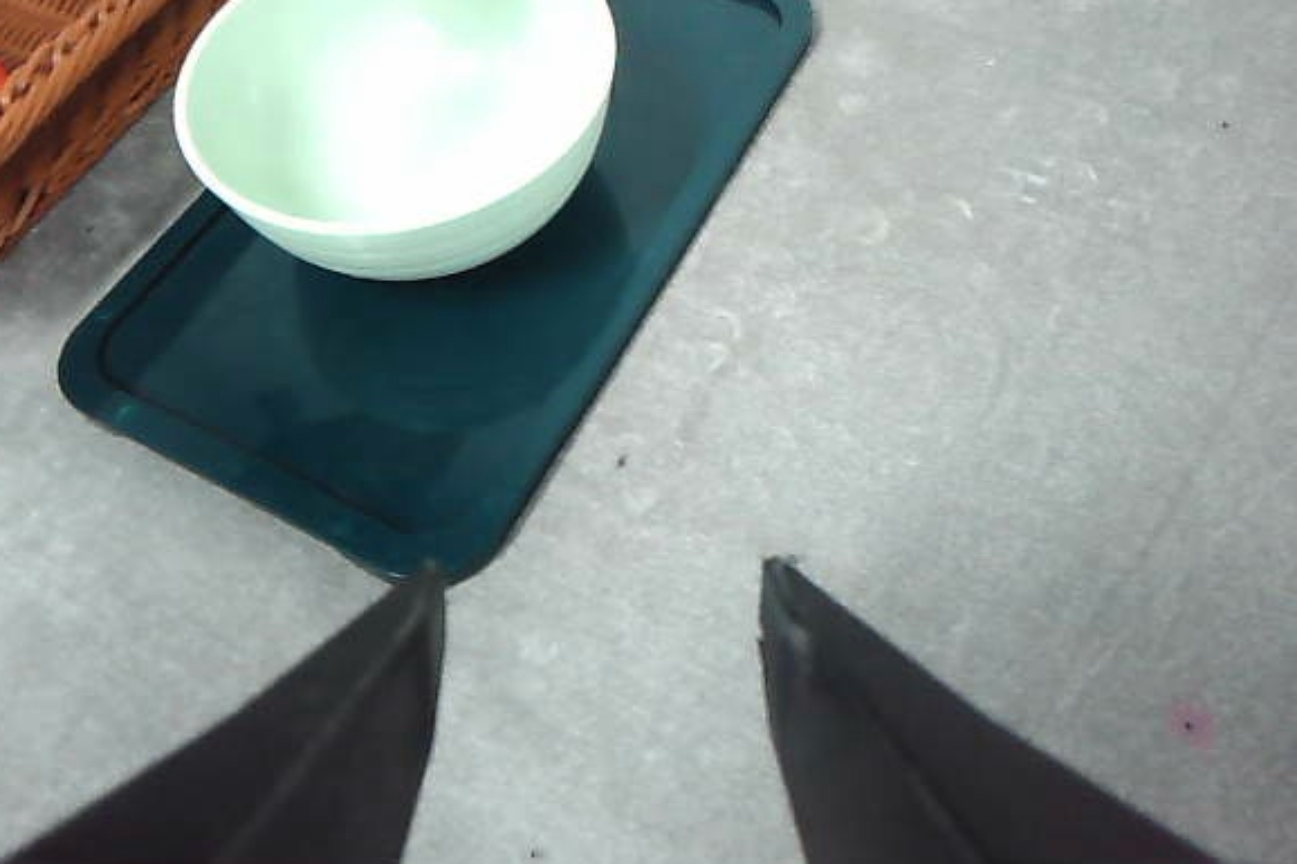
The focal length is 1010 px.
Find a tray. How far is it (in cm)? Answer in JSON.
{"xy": [396, 416], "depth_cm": 31.1}
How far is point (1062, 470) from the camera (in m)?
0.29
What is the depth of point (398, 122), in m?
0.35
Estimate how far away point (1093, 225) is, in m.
0.33
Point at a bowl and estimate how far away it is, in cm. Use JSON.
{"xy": [391, 102], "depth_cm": 35.1}
